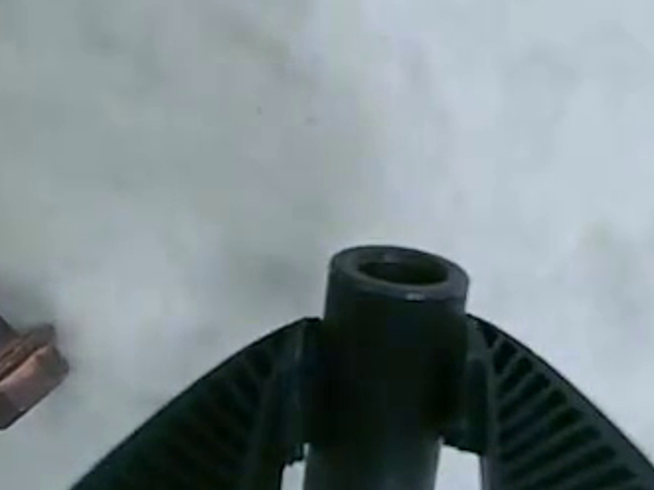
Seen from the camera, point (498, 299) lies at a depth of 149 mm.
The distance from the camera to point (10, 293) is 158 mm.
The depth of the black sleeve at pixel (388, 421) is 118 mm.
The camera sees point (170, 87) at a depth of 144 mm.
Point (453, 267) lies at roughly 125 mm from the camera.
Measured from the camera, point (516, 411) is 106 mm away.
Going straight from point (498, 299) to the black sleeve at pixel (388, 421) covers 41 mm.
